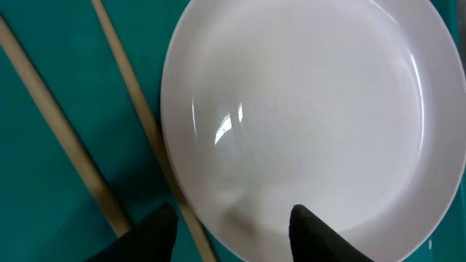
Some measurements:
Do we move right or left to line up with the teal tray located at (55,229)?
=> Left, I think.
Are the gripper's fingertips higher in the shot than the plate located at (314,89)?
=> No.
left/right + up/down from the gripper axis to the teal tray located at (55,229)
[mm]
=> It's 86 mm to the left and 21 mm down in the gripper's frame.
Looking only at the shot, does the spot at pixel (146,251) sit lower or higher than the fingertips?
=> The spot at pixel (146,251) is lower in the shot.
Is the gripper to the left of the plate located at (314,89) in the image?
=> Yes
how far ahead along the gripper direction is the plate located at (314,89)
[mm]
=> 74 mm ahead.
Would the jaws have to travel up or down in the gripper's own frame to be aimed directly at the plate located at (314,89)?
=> In the tool frame, the vertical direction toward the plate located at (314,89) is up.
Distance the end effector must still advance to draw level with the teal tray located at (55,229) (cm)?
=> 1.1 cm more.
